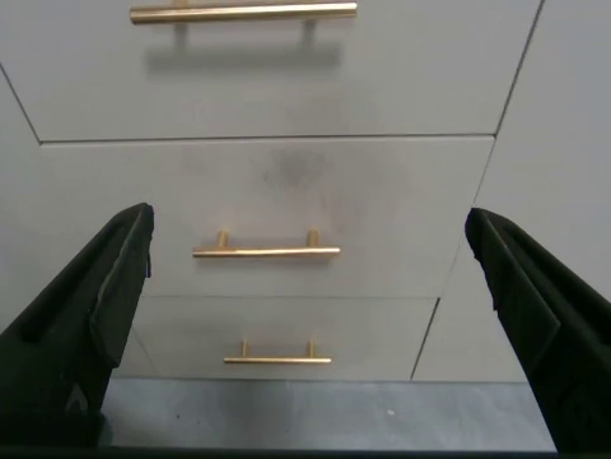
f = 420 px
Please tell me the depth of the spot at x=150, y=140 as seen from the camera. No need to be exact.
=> Approximately 37 centimeters.
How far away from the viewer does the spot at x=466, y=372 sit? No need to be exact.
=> Approximately 73 centimeters.
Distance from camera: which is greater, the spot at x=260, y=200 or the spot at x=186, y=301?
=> The spot at x=186, y=301.
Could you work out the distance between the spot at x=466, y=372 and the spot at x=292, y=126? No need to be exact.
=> Approximately 57 centimeters.
